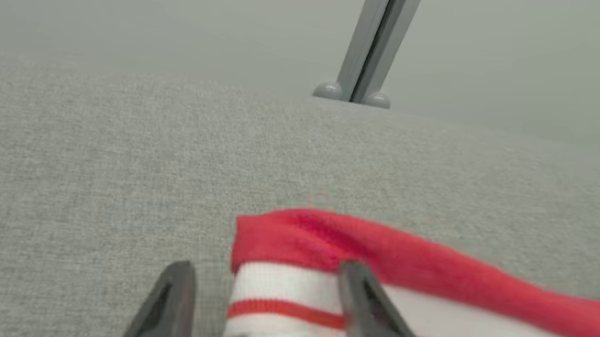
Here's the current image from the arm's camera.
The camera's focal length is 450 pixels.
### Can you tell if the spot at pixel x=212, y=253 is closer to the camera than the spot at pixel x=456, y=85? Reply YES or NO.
YES.

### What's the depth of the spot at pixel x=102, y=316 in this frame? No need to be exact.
12 cm, roughly.

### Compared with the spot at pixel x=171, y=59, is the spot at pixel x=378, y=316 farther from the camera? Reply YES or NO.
NO.

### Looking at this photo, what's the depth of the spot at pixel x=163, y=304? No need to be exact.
Close to 9 cm.

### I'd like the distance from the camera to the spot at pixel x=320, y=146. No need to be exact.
The depth is 24 cm.

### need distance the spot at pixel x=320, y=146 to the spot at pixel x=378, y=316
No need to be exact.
That's roughly 16 cm.

